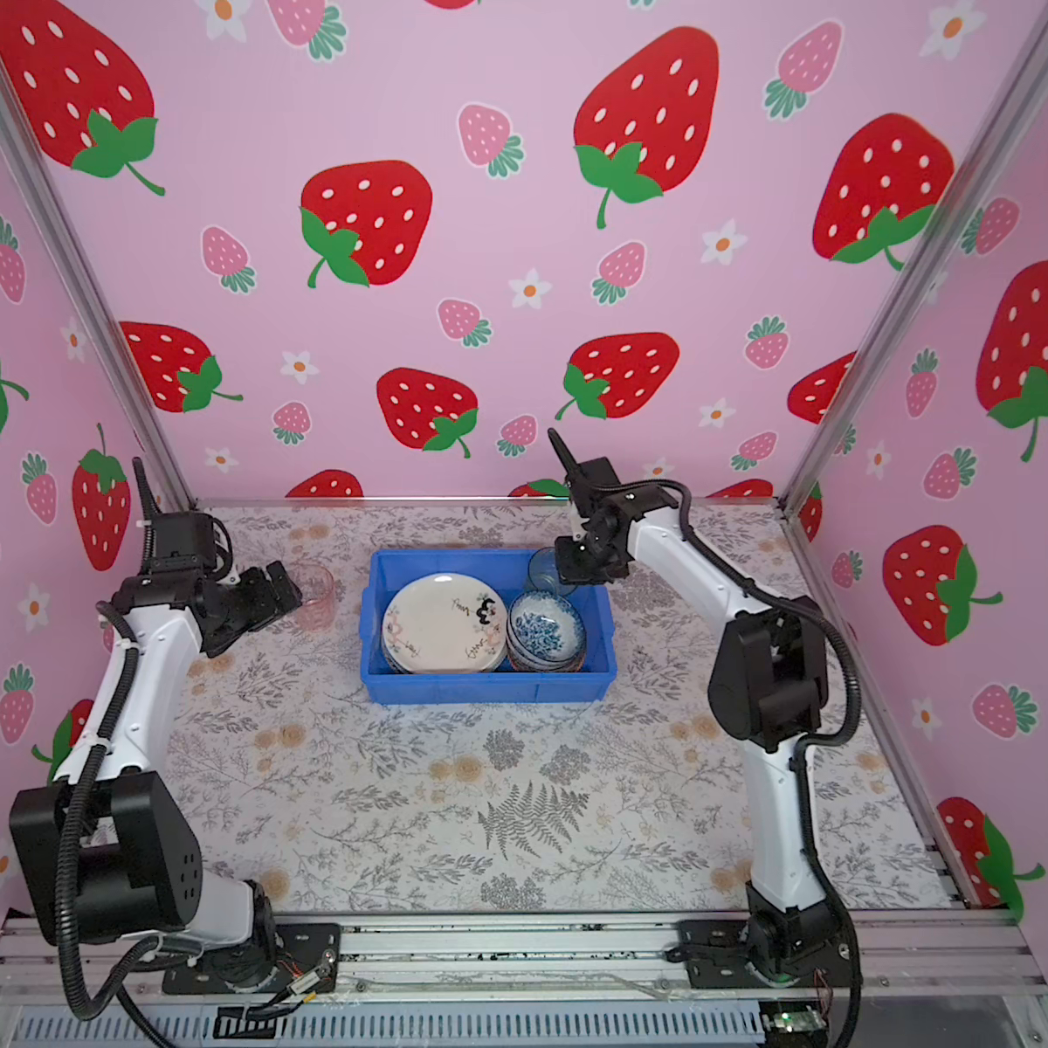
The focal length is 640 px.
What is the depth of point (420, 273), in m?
0.94
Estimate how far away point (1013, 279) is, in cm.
78.0
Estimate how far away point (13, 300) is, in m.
0.80
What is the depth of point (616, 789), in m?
0.89
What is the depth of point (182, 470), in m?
1.22
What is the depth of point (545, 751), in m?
0.92
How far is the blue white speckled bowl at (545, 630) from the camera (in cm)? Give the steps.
Physical span ≈ 12.1 cm
Opposite edges: (504, 630), (586, 630)
Span in pixels = 586 − 504 = 82 px
Depth = focal length × physical span / span in pixels = 640 × 12.1 / 82 = 94.4 cm
